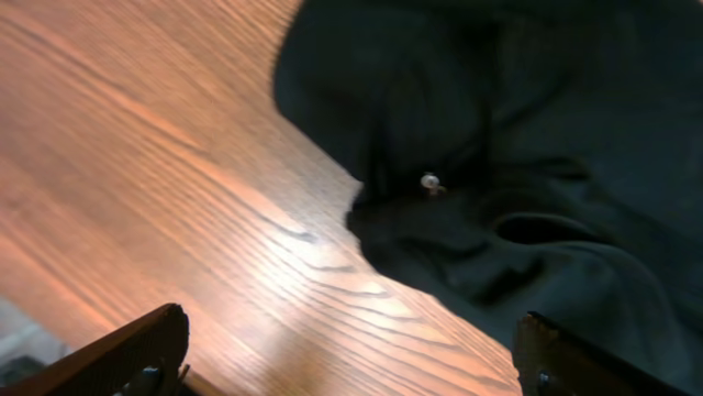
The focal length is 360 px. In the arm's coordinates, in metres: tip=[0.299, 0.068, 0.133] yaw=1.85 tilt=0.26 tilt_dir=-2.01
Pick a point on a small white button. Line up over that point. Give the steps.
Small white button: pixel (431, 182)
Going straight down, the gripper lands at: (393, 190)
Error right in the image ≈ 0.023 m
Error up in the image ≈ 0.007 m
Image right, in the arm's axes = (cos(yaw), sin(yaw)) = (cos(1.85), sin(1.85)) = (-0.276, 0.961)
Image up, in the arm's axes = (-sin(yaw), cos(yaw)) = (-0.961, -0.276)
Move = error right × image right + error up × image up = 0.023 × (-0.276, 0.961) + 0.007 × (-0.961, -0.276) = (-0.013, 0.020) m
New position = tip + move = (0.299, 0.068) + (-0.013, 0.020) = (0.286, 0.088) m
Length of the move = √((-0.013)² + 0.020²) = 0.024 m
Lined up before moving (within 0.02 m)? 0.024 ≥ 0.02, so no
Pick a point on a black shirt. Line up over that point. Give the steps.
Black shirt: pixel (528, 143)
Going straight down, the gripper lands at: (393, 190)
Error right in the image ≈ 0.076 m
Error up in the image ≈ 0.033 m
Image right, in the arm's axes = (cos(yaw), sin(yaw)) = (cos(1.85), sin(1.85)) = (-0.276, 0.961)
Image up, in the arm's axes = (-sin(yaw), cos(yaw)) = (-0.961, -0.276)
Move = error right × image right + error up × image up = 0.076 × (-0.276, 0.961) + 0.033 × (-0.961, -0.276) = (-0.053, 0.064) m
New position = tip + move = (0.299, 0.068) + (-0.053, 0.064) = (0.246, 0.132) m
Length of the move = √((-0.053)² + 0.064²) = 0.083 m
Lined up before moving (within 0.02 m)? 0.083 ≥ 0.02, so no
